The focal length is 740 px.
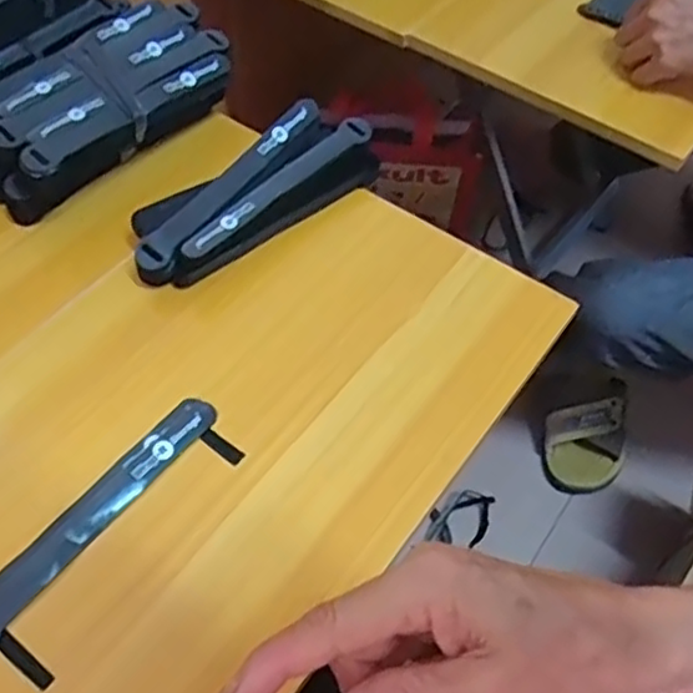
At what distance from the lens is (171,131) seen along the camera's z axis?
627 mm

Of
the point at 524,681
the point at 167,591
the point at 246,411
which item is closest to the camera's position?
the point at 524,681

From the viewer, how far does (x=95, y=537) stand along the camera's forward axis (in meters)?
0.443

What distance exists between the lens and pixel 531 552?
37.95 inches

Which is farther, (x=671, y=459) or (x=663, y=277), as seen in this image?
(x=671, y=459)

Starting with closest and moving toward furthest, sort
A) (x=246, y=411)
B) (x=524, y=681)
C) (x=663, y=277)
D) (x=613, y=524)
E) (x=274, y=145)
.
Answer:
1. (x=524, y=681)
2. (x=246, y=411)
3. (x=274, y=145)
4. (x=663, y=277)
5. (x=613, y=524)

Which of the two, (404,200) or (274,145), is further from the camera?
(404,200)

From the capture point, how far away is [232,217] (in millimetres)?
544

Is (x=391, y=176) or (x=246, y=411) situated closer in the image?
(x=246, y=411)

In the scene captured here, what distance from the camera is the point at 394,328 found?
0.524 meters

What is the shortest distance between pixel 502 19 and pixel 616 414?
54.6 cm

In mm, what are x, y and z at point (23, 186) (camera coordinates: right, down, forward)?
(-250, -124, 560)

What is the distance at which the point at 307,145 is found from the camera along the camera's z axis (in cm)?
58.9

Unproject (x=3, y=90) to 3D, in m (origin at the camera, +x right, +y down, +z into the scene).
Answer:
(-0.269, -0.201, 0.564)

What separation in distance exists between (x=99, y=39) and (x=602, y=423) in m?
0.771

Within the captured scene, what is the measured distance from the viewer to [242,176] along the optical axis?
1.853 feet

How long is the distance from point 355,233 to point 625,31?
0.345 m

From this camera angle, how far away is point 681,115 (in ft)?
2.337

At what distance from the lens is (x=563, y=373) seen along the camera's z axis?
3.273ft

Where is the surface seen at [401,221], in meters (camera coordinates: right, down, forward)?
(0.044, -0.101, 0.589)

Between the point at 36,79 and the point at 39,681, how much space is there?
43.8 cm

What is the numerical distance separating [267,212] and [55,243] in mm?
286
